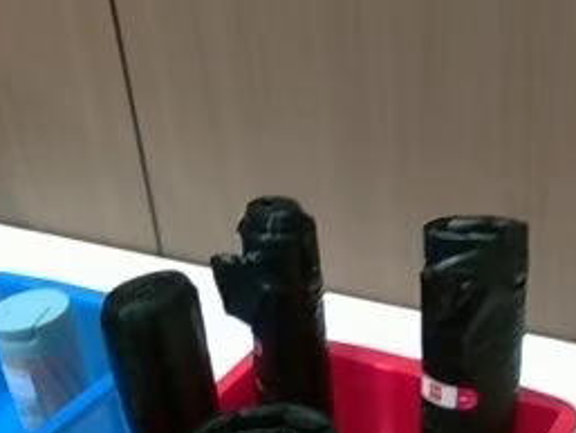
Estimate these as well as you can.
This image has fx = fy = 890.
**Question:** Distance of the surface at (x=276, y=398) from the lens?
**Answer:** 0.45 metres.

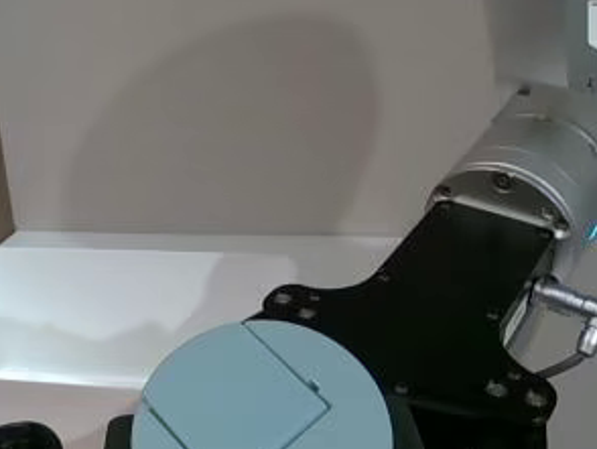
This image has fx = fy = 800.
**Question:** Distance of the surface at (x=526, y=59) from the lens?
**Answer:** 0.29 metres.

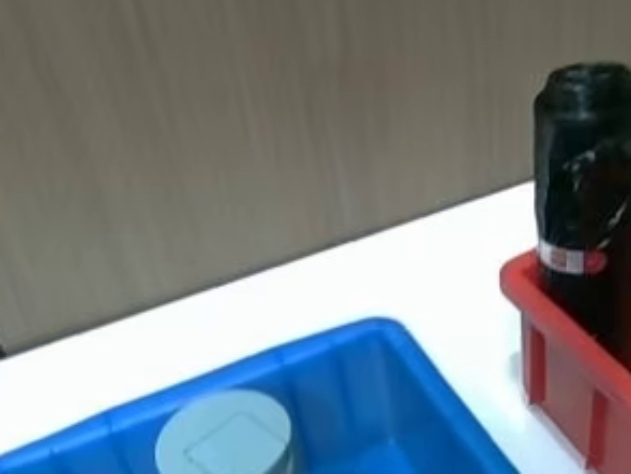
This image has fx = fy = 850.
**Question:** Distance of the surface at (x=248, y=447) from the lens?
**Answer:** 0.28 metres.

